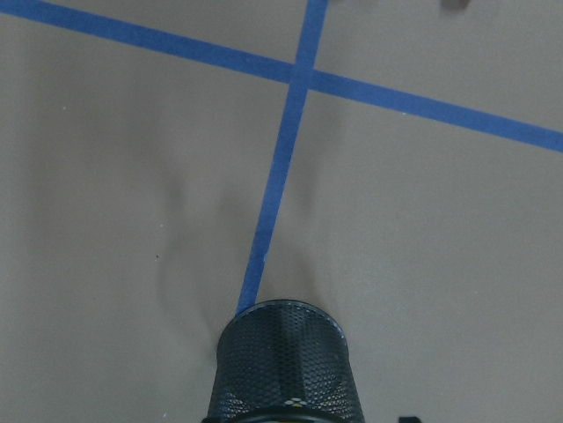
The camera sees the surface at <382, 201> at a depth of 23.0 cm.
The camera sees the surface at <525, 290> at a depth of 24.7 cm.
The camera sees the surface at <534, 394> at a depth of 26.9 cm.
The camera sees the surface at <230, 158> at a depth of 22.3 cm.
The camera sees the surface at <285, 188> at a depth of 22.8 cm.
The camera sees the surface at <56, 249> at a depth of 23.7 cm.
